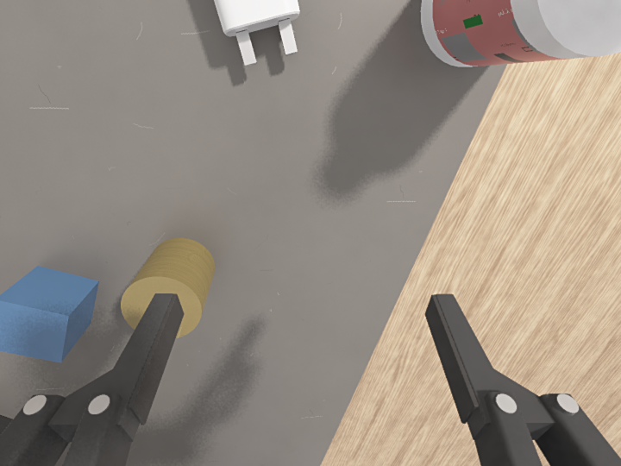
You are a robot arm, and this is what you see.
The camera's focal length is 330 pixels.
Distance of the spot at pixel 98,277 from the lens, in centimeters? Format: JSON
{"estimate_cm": 22.9}
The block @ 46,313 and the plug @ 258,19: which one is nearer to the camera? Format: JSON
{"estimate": "plug"}
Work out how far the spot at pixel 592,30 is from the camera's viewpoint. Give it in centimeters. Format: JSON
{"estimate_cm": 10.8}
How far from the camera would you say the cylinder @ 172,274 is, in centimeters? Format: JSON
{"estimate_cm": 18.3}
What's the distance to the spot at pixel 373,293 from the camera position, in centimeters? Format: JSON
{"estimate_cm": 26.0}
